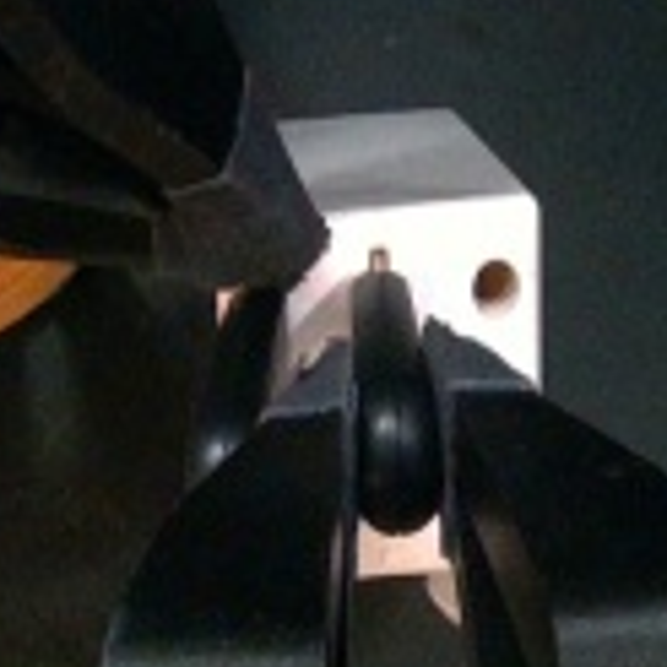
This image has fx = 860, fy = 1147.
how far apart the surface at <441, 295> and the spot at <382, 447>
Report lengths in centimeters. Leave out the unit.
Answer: 7.2
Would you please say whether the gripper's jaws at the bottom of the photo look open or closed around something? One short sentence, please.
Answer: The jaws look partly closed, with a rounded black object between them.
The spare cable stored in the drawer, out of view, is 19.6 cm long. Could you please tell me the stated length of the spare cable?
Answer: 19.6 cm
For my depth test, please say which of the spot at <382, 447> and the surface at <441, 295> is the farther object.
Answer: surface at <441, 295>
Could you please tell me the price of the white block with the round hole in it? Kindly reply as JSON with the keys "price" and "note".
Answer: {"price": null, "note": "The price can't be told from the photo."}
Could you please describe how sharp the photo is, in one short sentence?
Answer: The photo is rather blurry and lacks fine detail.
